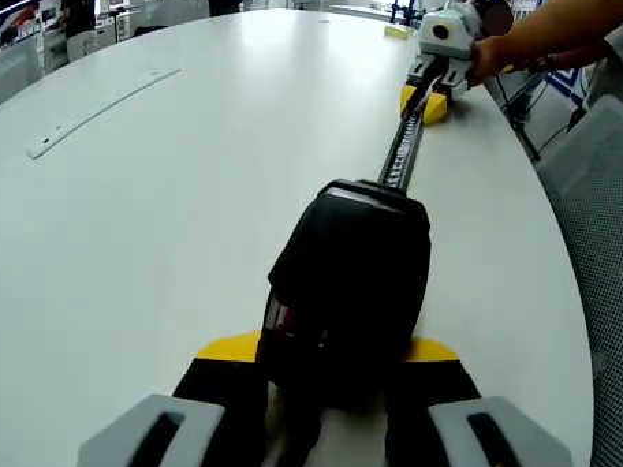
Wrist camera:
Of the two, the spot at pixel <489, 172> and the spot at pixel <474, 115>, which is closest to the camera? Reply in plain English.
Answer: The spot at pixel <489, 172> is nearer.
Could you estimate how far the spot at pixel <308, 4> is from the camera? Reply in plain English.
Answer: I'd say 4.088 m.
I'd like the distance from the camera to the spot at pixel <400, 43>. Reply in plain English.
Answer: That's 0.797 m.
distance camera the spot at pixel <231, 44>
Reply in plain English.
Answer: About 0.558 m.
From the camera, how far is the spot at pixel <529, 56>? Reply in plain English.
Answer: 0.289 m.
I want to know how far the spot at pixel <395, 30> is from the camera. Reply in plain English.
Answer: The camera is 0.886 m from the spot at pixel <395, 30>.
The spot at pixel <231, 44> is how far from the spot at pixel <474, 115>? Reply in plain English.
Answer: My estimate is 0.555 m.
